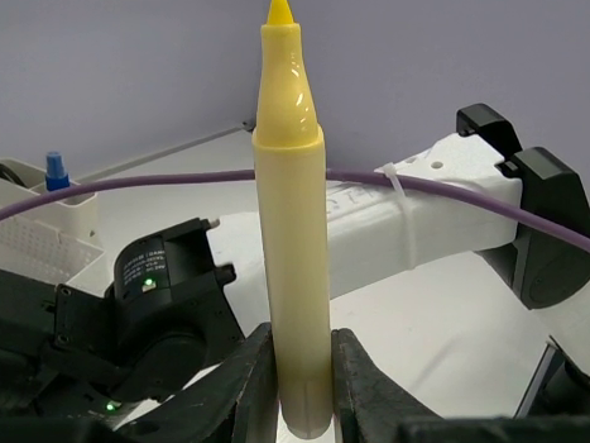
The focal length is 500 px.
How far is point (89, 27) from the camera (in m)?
0.688
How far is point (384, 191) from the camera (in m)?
0.285
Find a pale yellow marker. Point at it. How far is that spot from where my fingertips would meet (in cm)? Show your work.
Where the fingertips would meet: pixel (306, 335), depth ≈ 14.9 cm
Pale yellow marker: pixel (293, 224), depth ≈ 9.9 cm
Ahead = object depth − fingertip depth = 9.9 − 14.9 = -5.0 cm
Right of the fingertips ≈ -0.1 cm
Down from the fingertips ≈ -2.8 cm
Total distance = √(ahead² + right² + down²) = √((-5.0)² + (-0.1)² + (-2.8)²) = 5.7 cm
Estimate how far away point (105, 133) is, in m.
0.802
